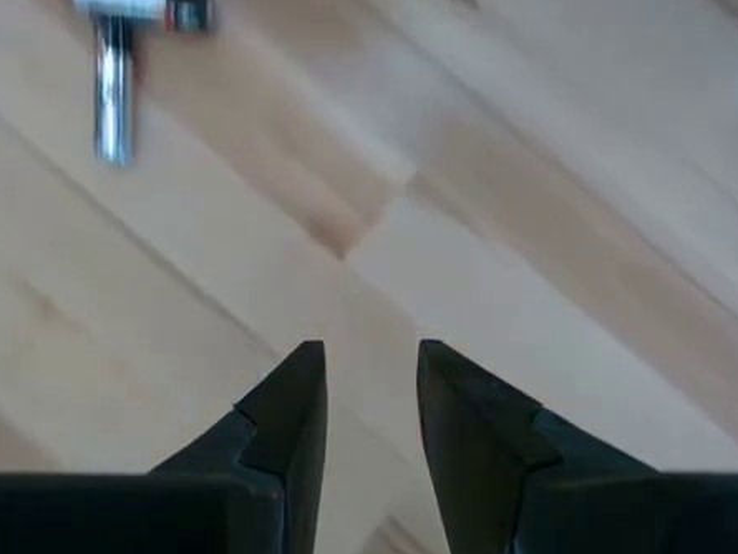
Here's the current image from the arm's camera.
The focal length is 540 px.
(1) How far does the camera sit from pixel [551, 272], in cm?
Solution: It's about 20.8 cm away.
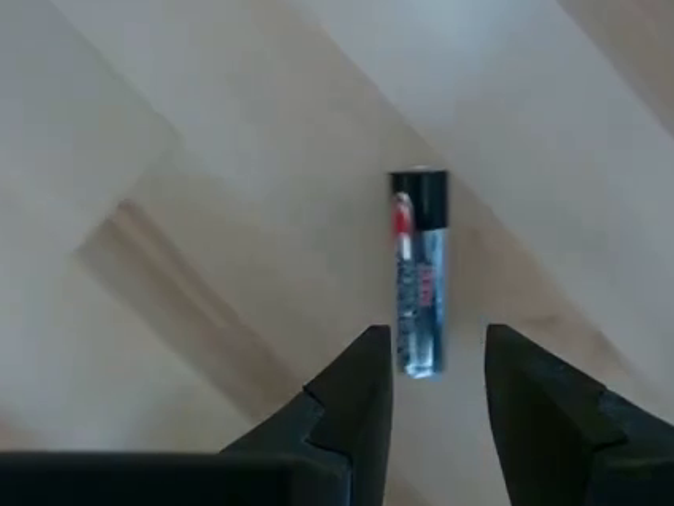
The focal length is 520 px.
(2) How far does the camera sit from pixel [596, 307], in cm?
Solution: It's about 12.5 cm away.
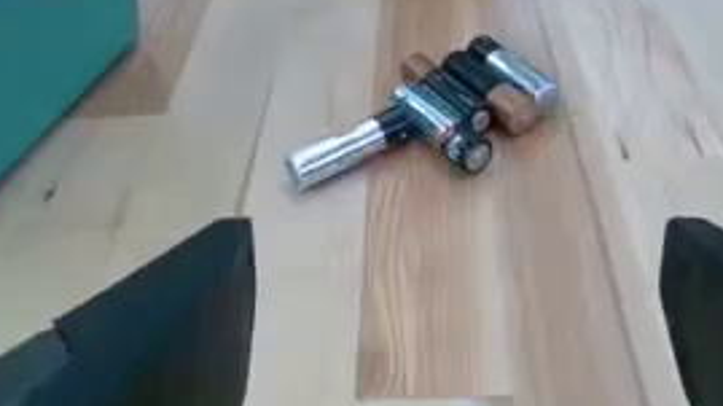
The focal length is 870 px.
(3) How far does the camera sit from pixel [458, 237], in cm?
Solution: It's about 29.0 cm away.
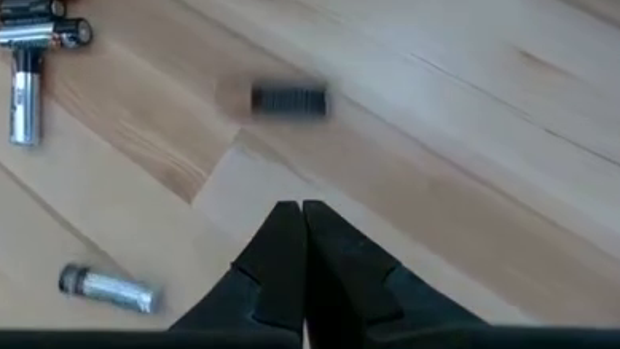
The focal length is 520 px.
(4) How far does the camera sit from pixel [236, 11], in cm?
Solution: It's about 23.7 cm away.
